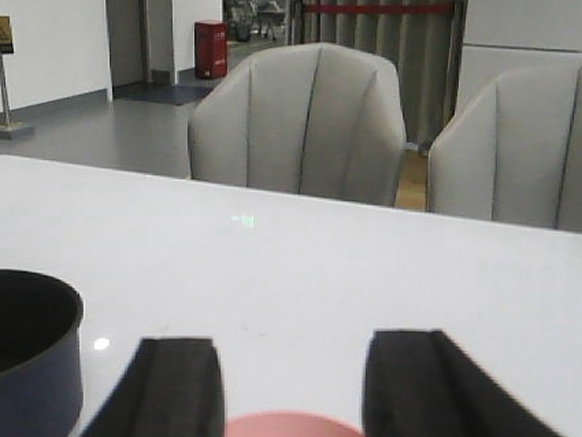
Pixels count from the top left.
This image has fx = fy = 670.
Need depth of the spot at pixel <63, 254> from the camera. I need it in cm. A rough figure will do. Approximately 79 centimetres
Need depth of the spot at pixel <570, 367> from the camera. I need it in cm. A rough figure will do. Approximately 59 centimetres
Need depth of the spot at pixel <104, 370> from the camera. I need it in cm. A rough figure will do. Approximately 56 centimetres
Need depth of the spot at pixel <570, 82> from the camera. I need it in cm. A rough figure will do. Approximately 130 centimetres
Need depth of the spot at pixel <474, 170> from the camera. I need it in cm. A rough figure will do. Approximately 129 centimetres
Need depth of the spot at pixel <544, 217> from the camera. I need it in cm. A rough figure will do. Approximately 132 centimetres
